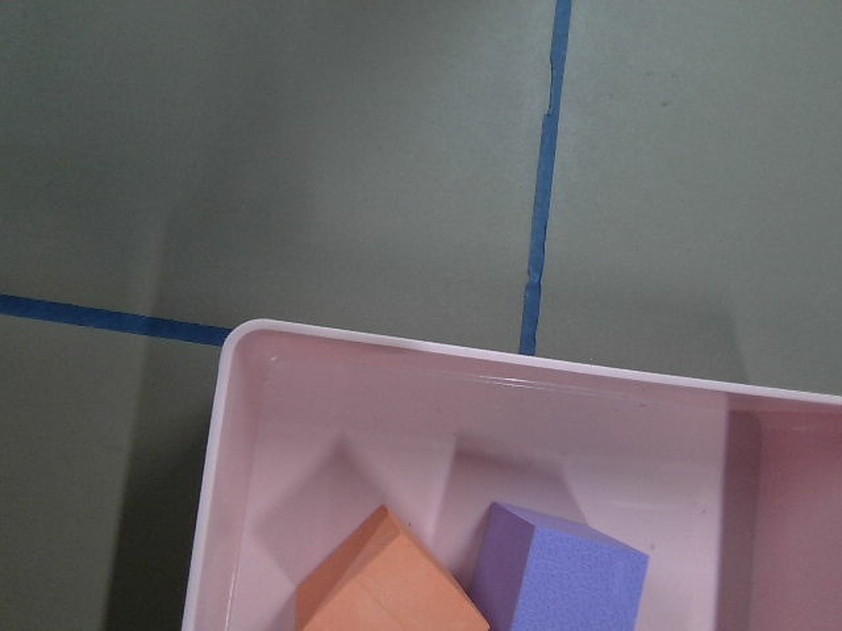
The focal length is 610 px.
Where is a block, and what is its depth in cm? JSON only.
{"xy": [547, 575], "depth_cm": 28.6}
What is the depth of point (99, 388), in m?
0.31
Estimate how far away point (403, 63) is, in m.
0.36
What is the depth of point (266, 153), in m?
0.34
